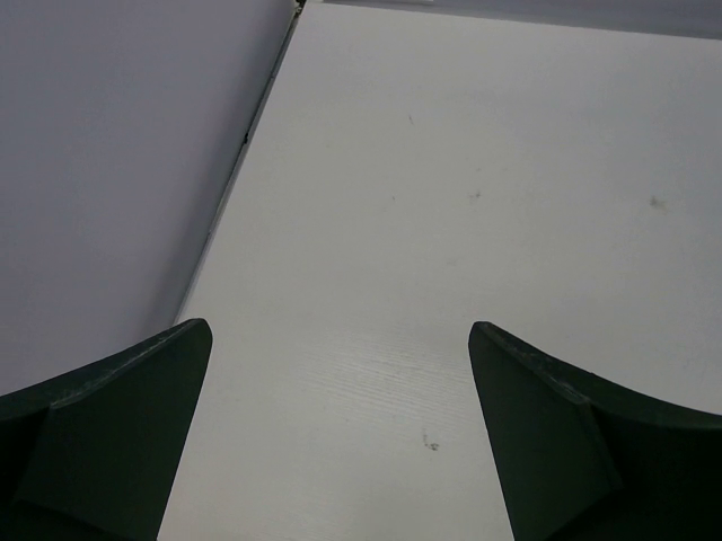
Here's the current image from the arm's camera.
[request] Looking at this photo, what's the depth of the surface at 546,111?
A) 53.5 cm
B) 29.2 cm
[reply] A
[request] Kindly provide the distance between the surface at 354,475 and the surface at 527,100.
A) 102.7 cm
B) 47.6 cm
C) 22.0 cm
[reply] B
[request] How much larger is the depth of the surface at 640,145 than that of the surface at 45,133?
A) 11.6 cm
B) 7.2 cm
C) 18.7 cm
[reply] C
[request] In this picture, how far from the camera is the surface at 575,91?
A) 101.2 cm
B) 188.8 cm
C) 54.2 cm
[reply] C
